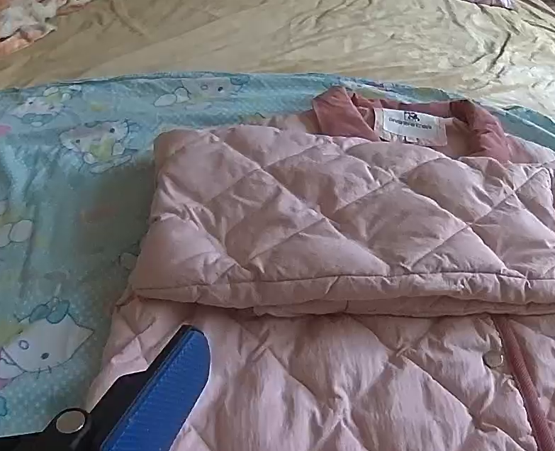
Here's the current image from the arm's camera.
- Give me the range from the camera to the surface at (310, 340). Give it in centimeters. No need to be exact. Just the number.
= 29
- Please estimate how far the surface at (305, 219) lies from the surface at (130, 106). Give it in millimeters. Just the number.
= 347
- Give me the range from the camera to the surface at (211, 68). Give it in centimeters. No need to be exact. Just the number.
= 63
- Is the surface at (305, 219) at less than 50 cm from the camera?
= yes
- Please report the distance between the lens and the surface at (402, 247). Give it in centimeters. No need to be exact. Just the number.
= 30
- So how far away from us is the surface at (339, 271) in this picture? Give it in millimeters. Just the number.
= 283
